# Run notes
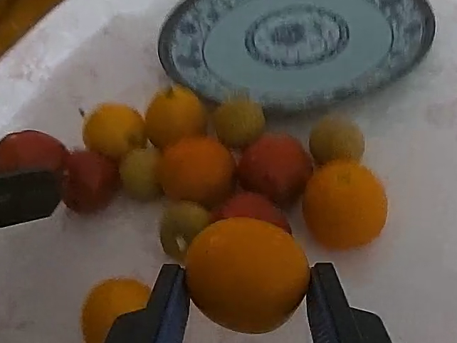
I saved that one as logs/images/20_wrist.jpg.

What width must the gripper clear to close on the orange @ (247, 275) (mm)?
33
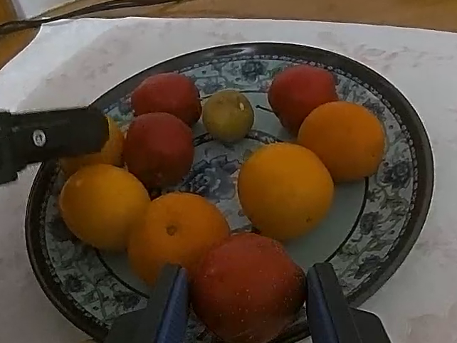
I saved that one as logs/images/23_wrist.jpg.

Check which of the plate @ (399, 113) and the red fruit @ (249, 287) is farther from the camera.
plate
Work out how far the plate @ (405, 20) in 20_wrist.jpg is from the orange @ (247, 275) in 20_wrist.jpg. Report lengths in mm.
216
